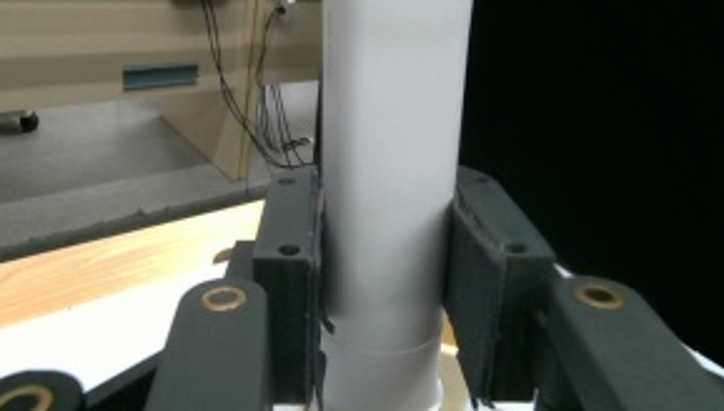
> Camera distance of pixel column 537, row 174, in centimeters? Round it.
121
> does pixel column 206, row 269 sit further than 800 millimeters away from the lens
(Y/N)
N
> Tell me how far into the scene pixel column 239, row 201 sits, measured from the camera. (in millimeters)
1668
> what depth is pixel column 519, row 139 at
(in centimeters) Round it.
122
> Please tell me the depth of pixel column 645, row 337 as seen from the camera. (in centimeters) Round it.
6
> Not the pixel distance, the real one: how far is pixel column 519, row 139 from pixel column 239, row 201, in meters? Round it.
0.87
